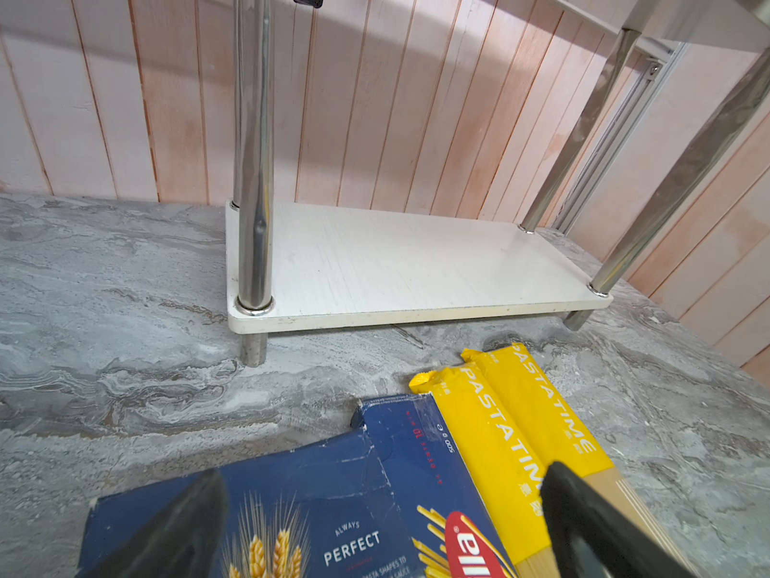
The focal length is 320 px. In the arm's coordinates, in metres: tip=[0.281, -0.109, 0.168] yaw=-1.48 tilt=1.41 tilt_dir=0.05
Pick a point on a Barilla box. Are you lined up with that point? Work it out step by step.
Barilla box: pixel (297, 512)
Going straight down, the gripper lands: below the image
Gap right in the image ≈ -0.023 m
Gap up in the image ≈ 0.022 m
Image right, in the arm's axes = (cos(yaw), sin(yaw)) = (cos(-1.48), sin(-1.48)) = (0.091, -0.996)
Image up, in the arm's axes = (-sin(yaw), cos(yaw)) = (0.996, 0.091)
Move = gap right × image right + gap up × image up = -0.023 × (0.091, -0.996) + 0.022 × (0.996, 0.091) = (0.020, 0.025) m
New position = tip + move = (0.281, -0.109) + (0.020, 0.025) = (0.301, -0.084) m
Distance to move = √(0.020² + 0.025²) = 0.032 m
Lined up (within 0.02 m)? 0.032 ≥ 0.02, so no
